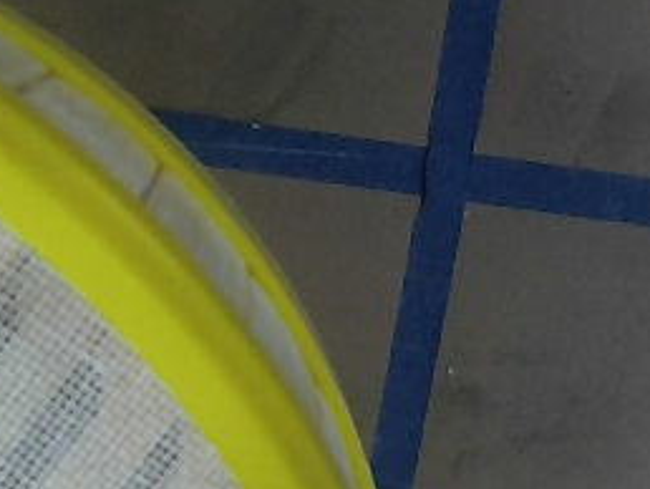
Give the 3D distance separating the point at <416, 89> and the point at <570, 195>.
A: 58 millimeters B: 26 millimeters C: 18 millimeters D: 39 millimeters
Answer: D
Pick the nearer of the point at <416, 89> and the point at <144, 220>.
A: the point at <416, 89> B: the point at <144, 220>
Answer: B
Distance from camera to the point at <447, 170>: does it exceed 200 millimeters?
A: No B: Yes
Answer: B
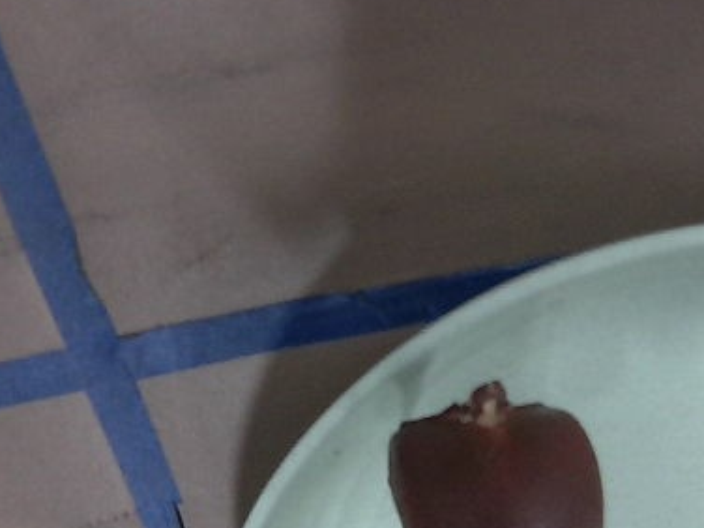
Give the 3D distance separating the point at <688, 152> and the point at <313, 158>.
A: 145 millimeters B: 70 millimeters
Answer: B
Distance from camera to the point at <163, 410>: does it exceed 88 millimeters?
A: No B: Yes
Answer: B
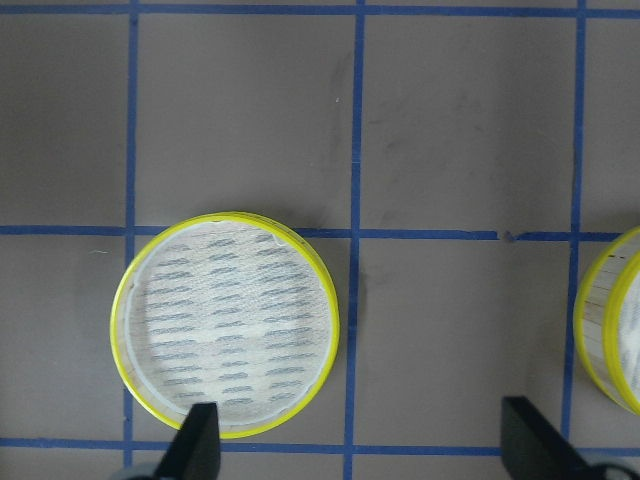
Give the 3D distance separating the point at <149, 99> and the point at <386, 186>.
A: 27 millimeters B: 57 millimeters C: 122 millimeters D: 262 millimeters
Answer: D
Distance from camera to the point at <149, 99>: does it exceed 800 millimeters?
A: Yes B: No
Answer: B
